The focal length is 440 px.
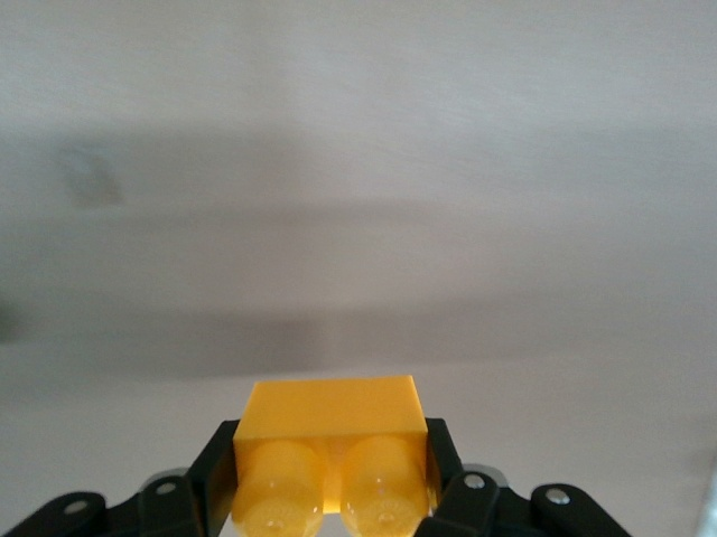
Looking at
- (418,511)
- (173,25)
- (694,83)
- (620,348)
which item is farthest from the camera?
(620,348)

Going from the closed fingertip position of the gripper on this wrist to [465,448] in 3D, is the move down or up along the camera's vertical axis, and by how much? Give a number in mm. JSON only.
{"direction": "down", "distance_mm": 56}

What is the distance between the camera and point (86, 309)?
234mm

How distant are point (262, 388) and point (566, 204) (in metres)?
0.189

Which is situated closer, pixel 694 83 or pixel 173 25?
pixel 173 25

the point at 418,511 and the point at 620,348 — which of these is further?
the point at 620,348

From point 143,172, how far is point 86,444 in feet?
0.562

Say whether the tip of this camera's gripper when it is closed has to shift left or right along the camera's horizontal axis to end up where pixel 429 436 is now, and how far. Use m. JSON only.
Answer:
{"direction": "right", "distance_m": 0.032}

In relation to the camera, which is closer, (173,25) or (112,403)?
(173,25)

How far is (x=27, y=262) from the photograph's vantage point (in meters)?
0.223

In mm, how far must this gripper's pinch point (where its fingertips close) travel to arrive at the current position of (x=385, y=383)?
28

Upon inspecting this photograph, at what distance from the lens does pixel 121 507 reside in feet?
0.367

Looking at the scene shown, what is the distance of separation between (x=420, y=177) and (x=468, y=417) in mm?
160

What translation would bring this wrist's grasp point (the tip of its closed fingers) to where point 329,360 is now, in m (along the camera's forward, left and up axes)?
(0.095, 0.009, 0.010)

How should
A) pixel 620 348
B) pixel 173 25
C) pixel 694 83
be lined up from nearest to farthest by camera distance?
pixel 173 25, pixel 694 83, pixel 620 348

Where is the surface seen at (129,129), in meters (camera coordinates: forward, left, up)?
(0.208, 0.112, 0.070)

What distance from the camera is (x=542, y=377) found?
27.9 centimetres

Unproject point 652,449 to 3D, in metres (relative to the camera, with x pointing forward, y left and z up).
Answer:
(0.310, -0.209, -0.127)

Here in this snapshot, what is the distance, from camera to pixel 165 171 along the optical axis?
216 mm

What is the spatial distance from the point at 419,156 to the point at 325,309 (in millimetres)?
99

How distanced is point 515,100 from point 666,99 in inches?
3.27

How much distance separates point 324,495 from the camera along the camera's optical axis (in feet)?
0.452

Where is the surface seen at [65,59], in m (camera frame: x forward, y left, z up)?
(0.195, 0.135, 0.097)

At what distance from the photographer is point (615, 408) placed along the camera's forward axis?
0.294 m

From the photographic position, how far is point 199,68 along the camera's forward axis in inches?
7.95

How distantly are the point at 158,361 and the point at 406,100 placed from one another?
0.198 metres

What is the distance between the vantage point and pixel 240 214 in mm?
226
